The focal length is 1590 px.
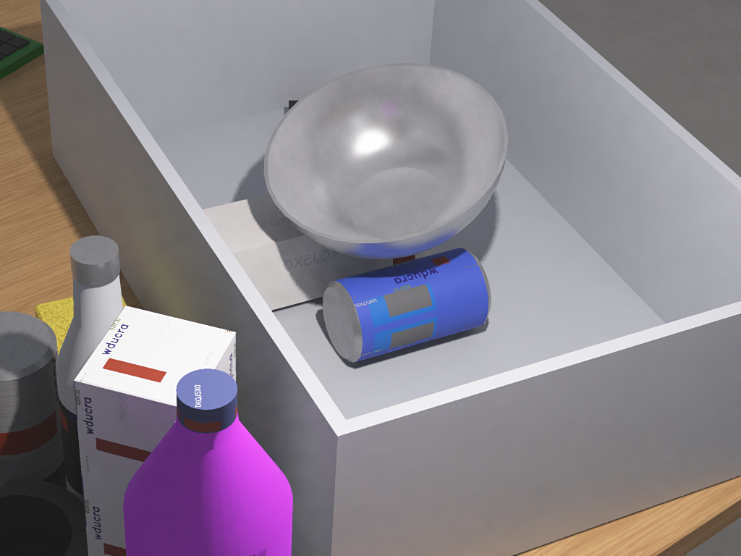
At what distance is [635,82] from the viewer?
3181 mm

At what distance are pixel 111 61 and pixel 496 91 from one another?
1.170 ft

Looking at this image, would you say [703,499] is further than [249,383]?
Yes

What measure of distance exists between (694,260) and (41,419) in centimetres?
52.2

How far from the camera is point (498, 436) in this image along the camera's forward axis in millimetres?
1031

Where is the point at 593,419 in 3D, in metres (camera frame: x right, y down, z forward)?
(0.149, 0.095, 1.067)

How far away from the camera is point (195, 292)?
1162 mm

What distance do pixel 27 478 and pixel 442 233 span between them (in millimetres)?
351

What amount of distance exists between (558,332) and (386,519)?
0.334 metres

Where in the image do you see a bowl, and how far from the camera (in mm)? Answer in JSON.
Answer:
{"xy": [387, 159], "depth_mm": 1324}

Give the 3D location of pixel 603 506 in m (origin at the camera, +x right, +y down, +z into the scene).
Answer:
(0.166, 0.163, 1.135)

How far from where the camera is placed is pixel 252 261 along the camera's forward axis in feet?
4.162

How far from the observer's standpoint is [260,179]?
1.460 m

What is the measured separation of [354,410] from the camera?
1.223 meters

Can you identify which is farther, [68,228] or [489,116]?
[68,228]

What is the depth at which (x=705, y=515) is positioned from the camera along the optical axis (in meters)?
1.162

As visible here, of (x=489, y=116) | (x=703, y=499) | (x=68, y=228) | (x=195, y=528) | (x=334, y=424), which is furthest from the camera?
(x=68, y=228)

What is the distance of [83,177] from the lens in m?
1.390
